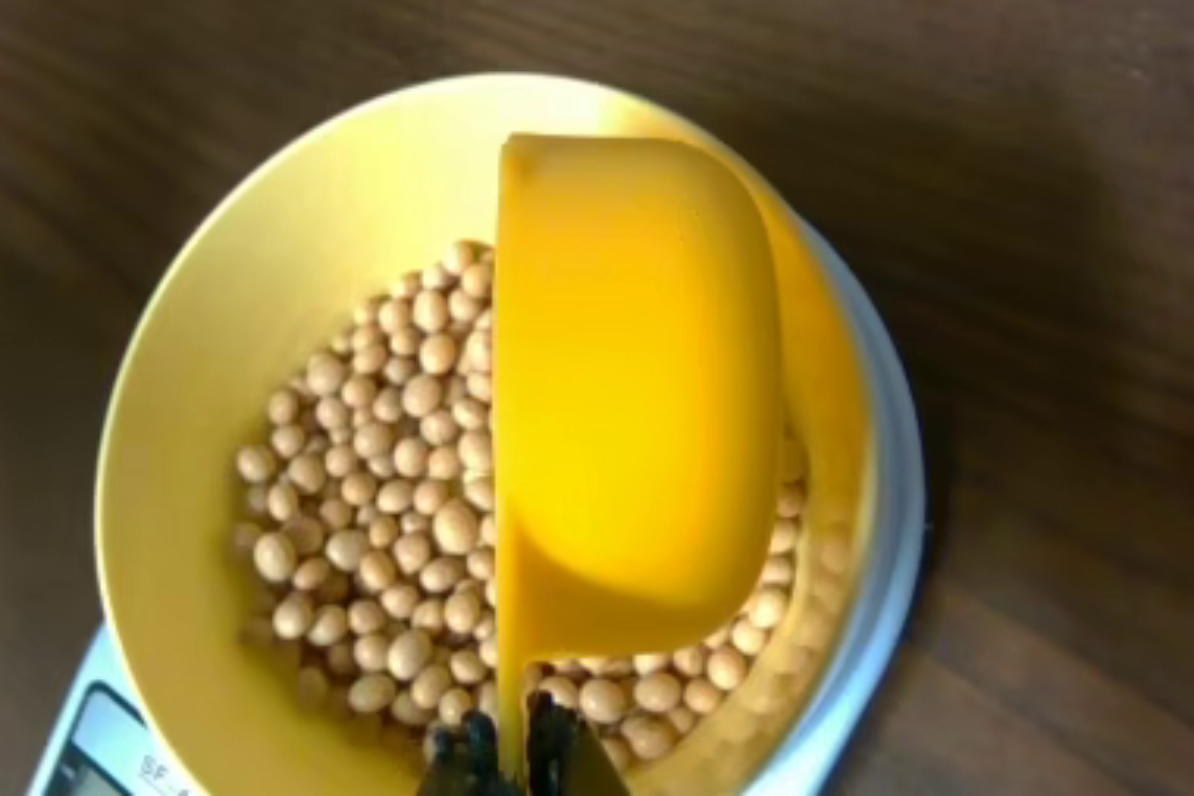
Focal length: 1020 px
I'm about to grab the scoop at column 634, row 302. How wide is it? 31 mm.
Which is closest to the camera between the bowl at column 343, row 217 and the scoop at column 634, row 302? The scoop.
